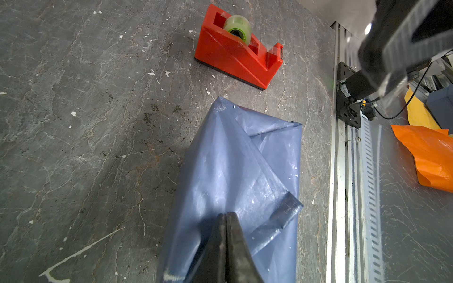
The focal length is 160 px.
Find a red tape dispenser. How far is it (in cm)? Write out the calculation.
Position in the image: (235, 56)
Edges: (200, 30), (280, 66)
Span in pixels = √((280 - 200)² + (66 - 30)²) = 88 px
Real span ≈ 14.1 cm
Distance from the camera = focal length × real span / span in pixels = 160 × 14.1 / 88 = 25.6 cm
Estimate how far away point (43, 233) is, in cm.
15.3
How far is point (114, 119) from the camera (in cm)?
20.8
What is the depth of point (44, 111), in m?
0.185
